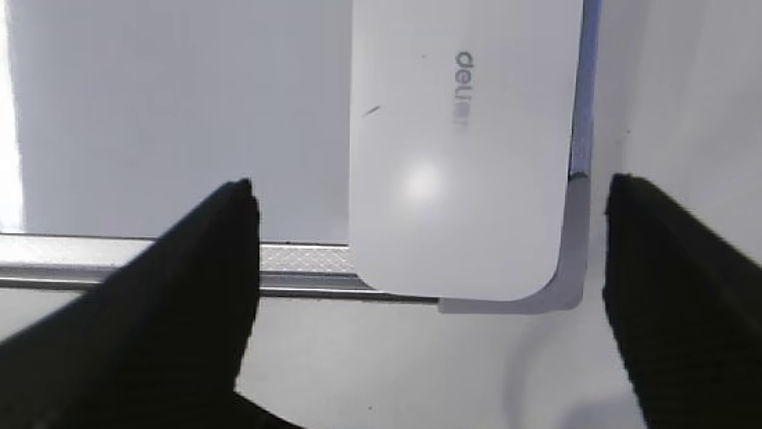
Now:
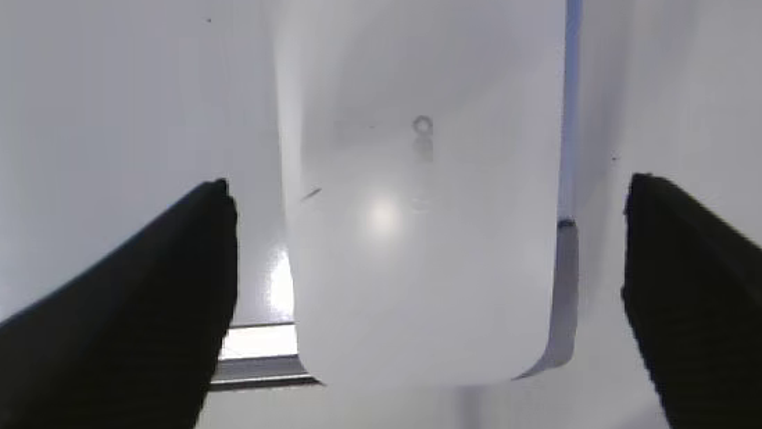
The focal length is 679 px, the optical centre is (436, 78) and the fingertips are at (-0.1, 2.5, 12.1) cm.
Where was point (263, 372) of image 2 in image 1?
[330, 285]
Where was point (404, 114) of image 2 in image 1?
[449, 47]
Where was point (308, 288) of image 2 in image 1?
[365, 191]
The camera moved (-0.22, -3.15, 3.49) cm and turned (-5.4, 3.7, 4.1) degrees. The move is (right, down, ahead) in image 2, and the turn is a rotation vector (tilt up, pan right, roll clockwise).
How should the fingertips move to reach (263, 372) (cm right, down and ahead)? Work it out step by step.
Same point in image 1: (330, 285)
Lens distortion: small
Corrected for the turn = (330, 285) rotated by (5.4, -3.7, -4.1) degrees = (300, 227)
Disparity in y = 227 - 372 = -145 px
Pixels from centre = 227 - 78 = 149 px
Depth = (focal length * move down - pixels from centre * move ahead) / disparity = (679 * (-3.15) - 149 * 3.49) / (-145) = (-2138.85 - 520.01) / (-145) = -2658.86 / (-145) = 18.3 cm
Right of the camera = (x - centre x) * depth / focal length = (263 - 436) * 18.3 / 679 = -4.7 cm
Down from the camera = (y - centre y) * depth / focal length = (372 - 78) * 18.3 / 679 = 7.9 cm
From the fingertips = (right, down, depth) - fingertips = (-4.7, 7.9, 18.3) - (-0.1, 2.5, 12.1) = (-4.6, 5.4, 6.2) cm
Between the fingers? no
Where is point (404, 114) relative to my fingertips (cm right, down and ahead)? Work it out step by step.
Same point in image 1: (449, 47)
Lens distortion: small
Corrected for the turn = (449, 47) rotated by (5.4, -3.7, -4.1) degrees = (400, -17)
Disparity in y = -17 - 114 = -131 px
Pixels from centre = -17 - 78 = -95 px
Depth = (focal length * move down - pixels from centre * move ahead) / disparity = (679 * (-3.15) - (-95) * 3.49) / (-131) = (-2138.85 - (-331.55)) / (-131) = -1807.3 / (-131) = 13.8 cm
Right of the camera = (x - centre x) * depth / focal length = (404 - 436) * 13.8 / 679 = -0.7 cm
Down from the camera = (y - centre y) * depth / focal length = (114 - 78) * 13.8 / 679 = 0.7 cm
From the fingertips = (right, down, depth) - fingertips = (-0.7, 0.7, 13.8) - (-0.1, 2.5, 12.1) = (-0.6, -1.8, 1.7) cm
Between the fingers? no
